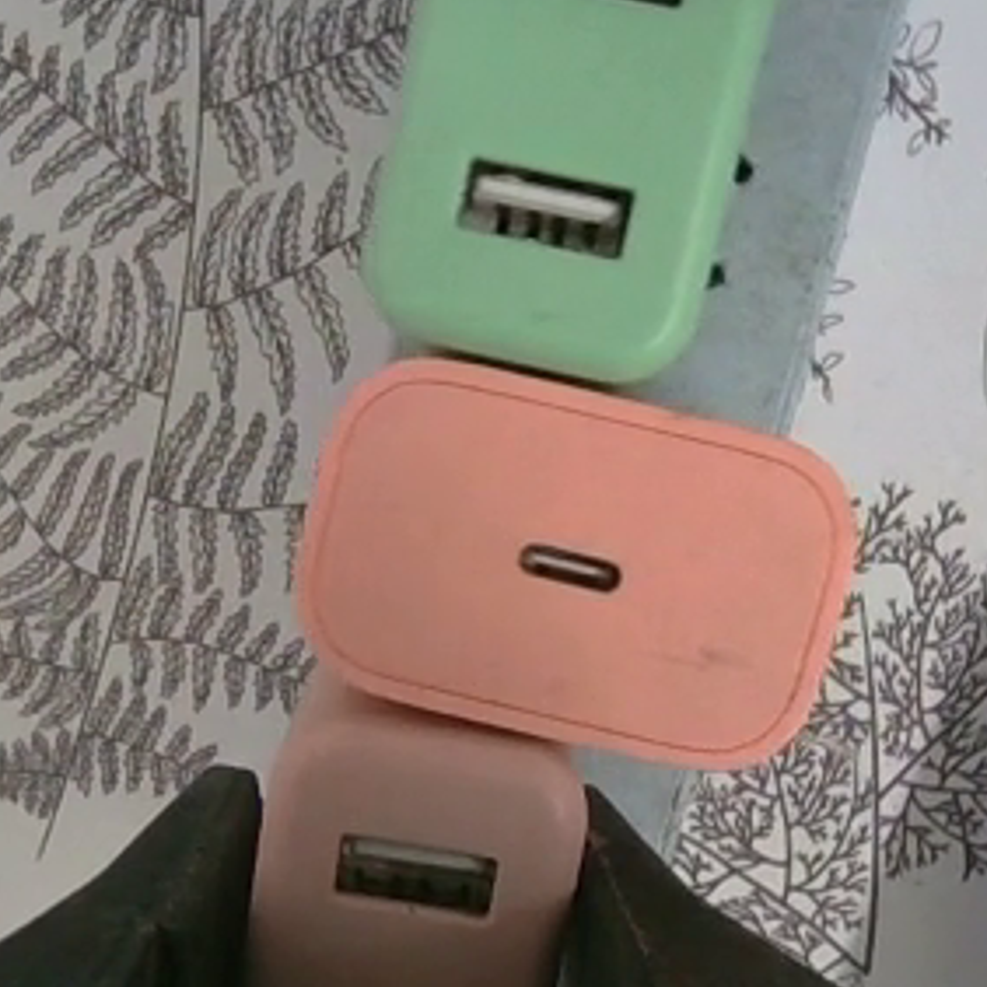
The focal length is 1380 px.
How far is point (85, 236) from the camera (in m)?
0.18
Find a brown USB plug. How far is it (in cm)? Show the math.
Location: (421, 838)
Endpoints: (248, 917), (555, 974)
Apparent span = sqrt((555 - 248)^2 + (974 - 917)^2) = 312 px
Real span: about 2.6 cm
Depth = focal length * real span / apparent span = 1380 * 2.6 / 312 = 11.5 cm
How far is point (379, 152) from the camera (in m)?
0.17
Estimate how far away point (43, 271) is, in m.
0.18
